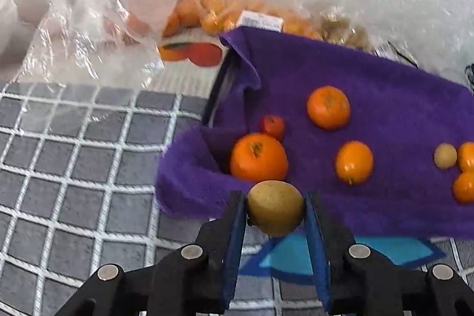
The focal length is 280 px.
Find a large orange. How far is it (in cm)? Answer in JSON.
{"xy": [259, 156], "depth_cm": 18.8}
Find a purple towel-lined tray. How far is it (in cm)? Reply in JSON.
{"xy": [392, 212], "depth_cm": 18.0}
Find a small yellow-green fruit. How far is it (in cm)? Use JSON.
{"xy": [274, 206], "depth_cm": 10.9}
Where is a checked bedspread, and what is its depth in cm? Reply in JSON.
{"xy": [51, 176], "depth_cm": 17.3}
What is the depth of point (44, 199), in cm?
15.9
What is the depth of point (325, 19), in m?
0.376
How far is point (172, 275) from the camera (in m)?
0.065
